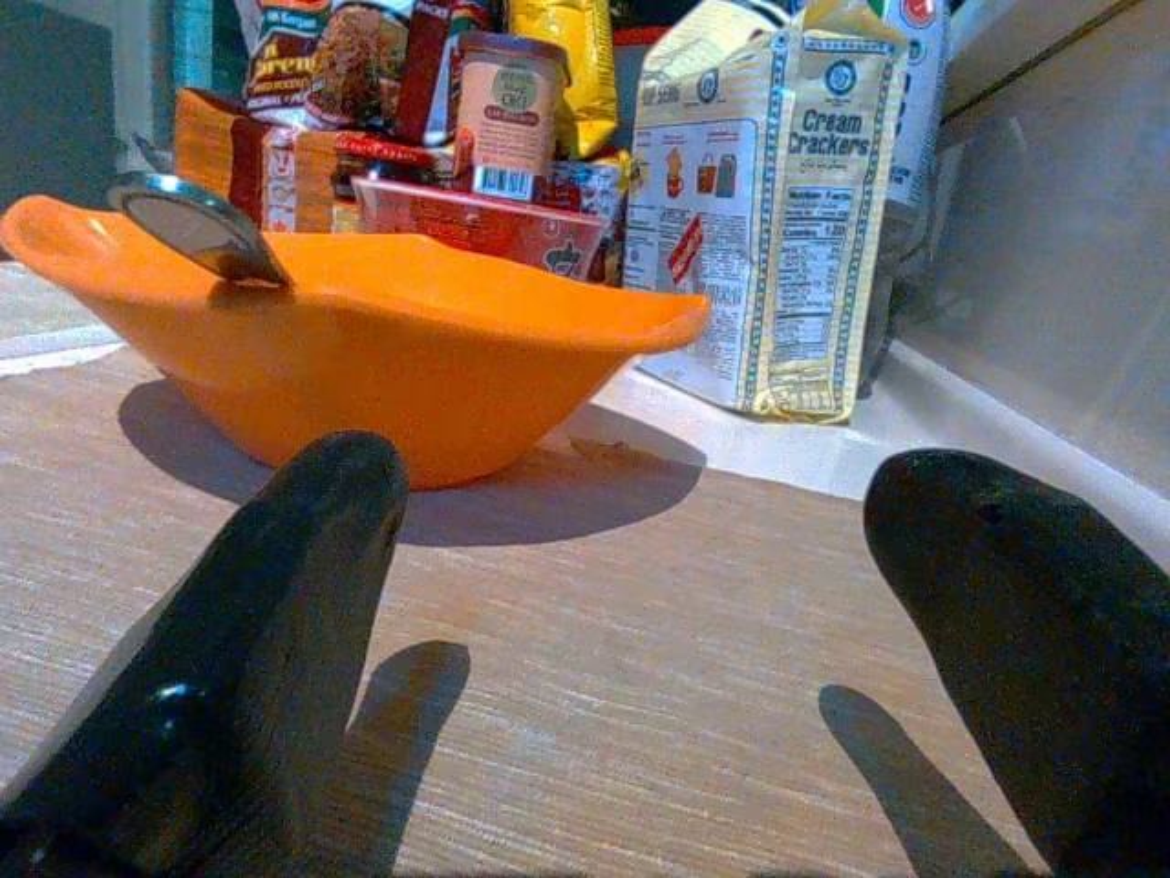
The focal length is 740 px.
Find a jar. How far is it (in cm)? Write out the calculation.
Location: (514, 77)
Edge pixels: (458, 113), (553, 119)
Size in pixels = sqrt((553 - 458)^2 + (119 - 113)^2) = 95 px
Physical size: about 4.7 cm
Depth = focal length * physical size / size in pixels = 740 * 4.7 / 95 = 36.6 cm
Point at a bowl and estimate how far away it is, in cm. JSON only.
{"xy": [412, 339], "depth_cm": 13.9}
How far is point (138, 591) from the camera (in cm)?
13.9
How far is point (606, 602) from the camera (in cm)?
16.3
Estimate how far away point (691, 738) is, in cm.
12.4
